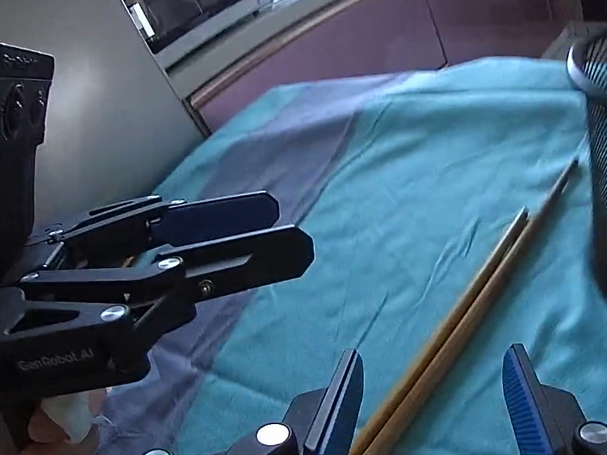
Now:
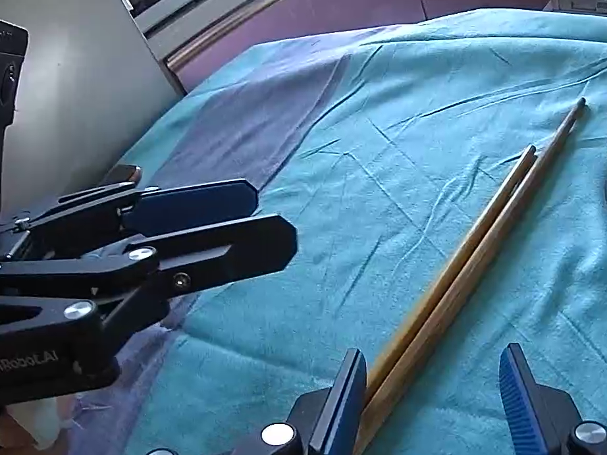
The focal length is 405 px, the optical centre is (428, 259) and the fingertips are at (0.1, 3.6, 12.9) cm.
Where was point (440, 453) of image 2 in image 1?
out of view
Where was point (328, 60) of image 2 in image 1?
[343, 114]
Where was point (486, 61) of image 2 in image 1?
[487, 118]
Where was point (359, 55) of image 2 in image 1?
[370, 111]
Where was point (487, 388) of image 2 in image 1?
[472, 431]
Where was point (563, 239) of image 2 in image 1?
[547, 299]
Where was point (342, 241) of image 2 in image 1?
[353, 297]
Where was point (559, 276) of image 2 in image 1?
[541, 334]
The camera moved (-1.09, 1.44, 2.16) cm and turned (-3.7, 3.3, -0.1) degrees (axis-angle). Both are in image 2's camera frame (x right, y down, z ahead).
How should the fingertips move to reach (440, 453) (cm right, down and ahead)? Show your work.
In image 1: out of view, so can't triangulate
Estimated depth: about 11.3 cm
Right of the camera: about 0.4 cm
Down from the camera: about 5.9 cm
Offset = (right, down, depth) - fingertips = (0.4, 5.9, 11.3) - (0.1, 3.6, 12.9) = (0.3, 2.3, -1.6) cm
Would closing now pinch that exact spot? maybe
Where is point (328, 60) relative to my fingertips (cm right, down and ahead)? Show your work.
In image 1: (343, 114)
Lens distortion: too large to triangulate
Estimated depth: about 28.5 cm
Right of the camera: about -7.9 cm
Down from the camera: about -15.7 cm
Offset = (right, down, depth) - fingertips = (-7.9, -15.7, 28.5) - (0.1, 3.6, 12.9) = (-8.0, -19.3, 15.6) cm
Would closing now pinch that exact spot? no
